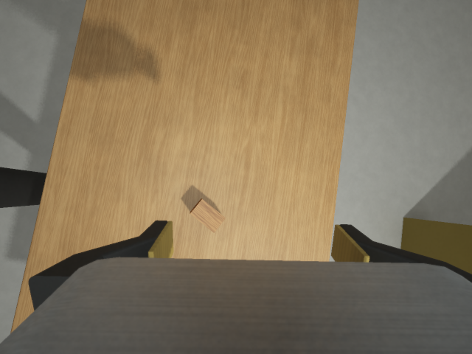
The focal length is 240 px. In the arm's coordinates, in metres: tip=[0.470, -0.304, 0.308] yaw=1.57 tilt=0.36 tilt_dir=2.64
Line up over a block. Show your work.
Block: at (207, 215)
Going straight down, the gripper lands at: (210, 206)
Offset right in the picture ≈ -0.003 m
Offset up in the picture ≈ -0.015 m
Picture right, in the arm's axes = (cos(yaw), sin(yaw)) = (cos(1.57), sin(1.57)) = (0.001, 1.000)
Picture up, in the arm's axes = (-sin(yaw), cos(yaw)) = (-1.000, 0.001)
Move = offset right · picture right + offset up · picture up = -0.003 · (0.001, 1.000) + (-0.015) · (-1.000, 0.001) = (0.015, -0.003) m
Target = tip + move = (0.470, -0.304) + (0.015, -0.003) = (0.485, -0.307) m
Length of the move = √(0.015² + (-0.003)²) = 0.015 m
Lined up before moving (within 0.02 m)? 0.015 < 0.02, so yes
